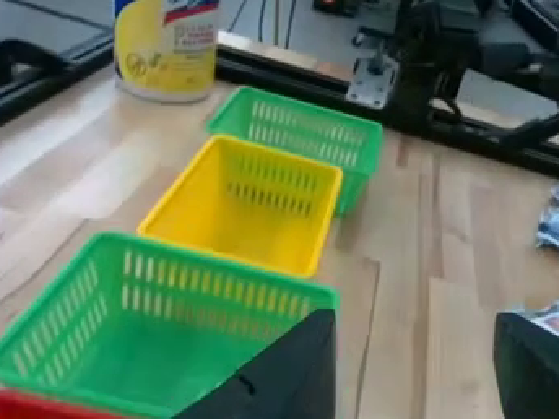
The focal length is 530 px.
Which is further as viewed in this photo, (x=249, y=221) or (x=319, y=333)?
(x=249, y=221)

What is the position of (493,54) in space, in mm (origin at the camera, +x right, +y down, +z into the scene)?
(196, -143, 465)

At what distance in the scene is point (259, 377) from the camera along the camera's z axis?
74 millimetres

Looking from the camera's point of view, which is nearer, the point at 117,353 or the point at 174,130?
the point at 117,353

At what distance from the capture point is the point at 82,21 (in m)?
3.220

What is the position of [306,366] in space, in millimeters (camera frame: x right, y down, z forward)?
(4, 23, 78)

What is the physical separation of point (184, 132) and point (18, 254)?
0.228m

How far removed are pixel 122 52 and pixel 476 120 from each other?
1.440 ft

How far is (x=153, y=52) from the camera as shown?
58.9 cm

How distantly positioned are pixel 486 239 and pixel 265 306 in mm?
275

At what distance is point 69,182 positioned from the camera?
47.2 cm

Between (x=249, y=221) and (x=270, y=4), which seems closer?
(x=249, y=221)

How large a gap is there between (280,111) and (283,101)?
1.1 cm

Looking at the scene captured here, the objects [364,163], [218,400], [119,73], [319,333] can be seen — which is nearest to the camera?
[218,400]

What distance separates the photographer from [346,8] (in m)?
3.726

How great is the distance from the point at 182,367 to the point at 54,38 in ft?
9.855

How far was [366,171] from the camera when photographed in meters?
0.479

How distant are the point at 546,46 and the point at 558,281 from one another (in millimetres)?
678

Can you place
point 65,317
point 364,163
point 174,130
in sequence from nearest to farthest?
point 65,317 → point 364,163 → point 174,130

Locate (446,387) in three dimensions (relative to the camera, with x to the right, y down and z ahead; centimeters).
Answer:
(11.4, 12.3, 34.3)

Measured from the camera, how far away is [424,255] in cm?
46.4

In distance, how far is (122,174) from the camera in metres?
0.494

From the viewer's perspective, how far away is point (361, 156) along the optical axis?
1.770 ft
